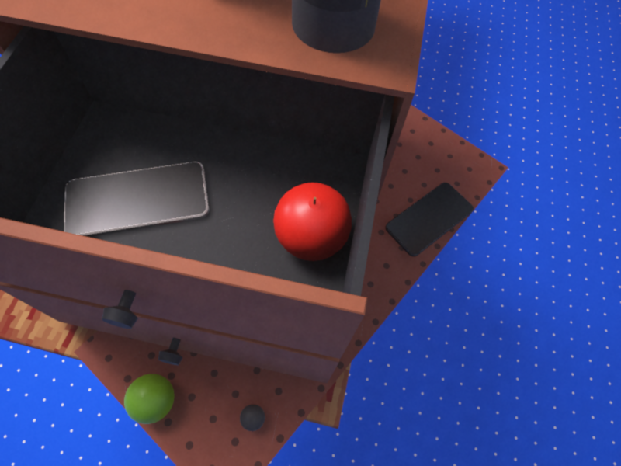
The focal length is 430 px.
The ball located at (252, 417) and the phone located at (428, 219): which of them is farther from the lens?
the phone

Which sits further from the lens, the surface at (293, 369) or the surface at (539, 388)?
the surface at (539, 388)

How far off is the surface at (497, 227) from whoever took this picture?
147.5 cm

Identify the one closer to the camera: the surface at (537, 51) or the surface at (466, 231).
the surface at (466, 231)

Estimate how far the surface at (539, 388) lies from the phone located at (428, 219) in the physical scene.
86.1 cm

